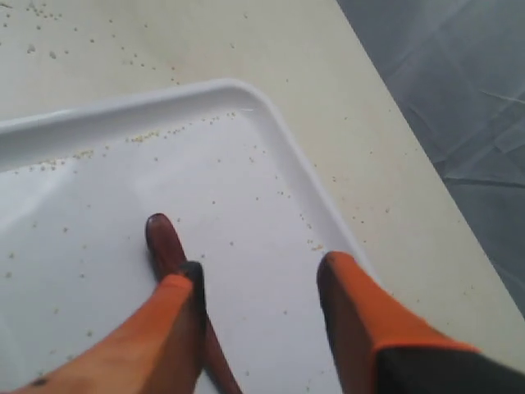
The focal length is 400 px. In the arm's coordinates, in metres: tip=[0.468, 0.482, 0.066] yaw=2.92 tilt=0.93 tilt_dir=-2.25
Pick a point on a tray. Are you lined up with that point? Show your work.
Tray: at (245, 163)
Spot straight below the gripper: (169, 321)
Gap right in the image ≈ 0.039 m
Gap up in the image ≈ 0.093 m
Image right, in the arm's axes = (cos(yaw), sin(yaw)) = (cos(2.92), sin(2.92)) = (-0.976, 0.220)
Image up, in the arm's axes = (-sin(yaw), cos(yaw)) = (-0.220, -0.976)
Move = gap right * image right + gap up * image up = 0.039 * (-0.976, 0.220) + 0.093 * (-0.220, -0.976) = (-0.059, -0.082) m
Target = tip + move = (0.468, 0.482) + (-0.059, -0.082) = (0.409, 0.400) m
Distance to move = sqrt((-0.059)^2 + (-0.082)^2) = 0.101 m
Lined up (within 0.02 m)? 0.101 >= 0.02, so no
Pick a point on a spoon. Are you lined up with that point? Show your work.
Spoon: at (165, 238)
Spot straight below the gripper: (169, 321)
Gap right in the image ≈ -0.008 m
Gap up in the image ≈ 0.036 m
Image right, in the arm's axes = (cos(yaw), sin(yaw)) = (cos(2.92), sin(2.92)) = (-0.976, 0.220)
Image up, in the arm's axes = (-sin(yaw), cos(yaw)) = (-0.220, -0.976)
Move = gap right * image right + gap up * image up = -0.008 * (-0.976, 0.220) + 0.036 * (-0.220, -0.976) = (0.000, -0.037) m
Target = tip + move = (0.468, 0.482) + (0.000, -0.037) = (0.468, 0.445) m
Distance to move = sqrt(0.000^2 + (-0.037)^2) = 0.037 m
Lined up (within 0.02 m)? 0.037 >= 0.02, so no
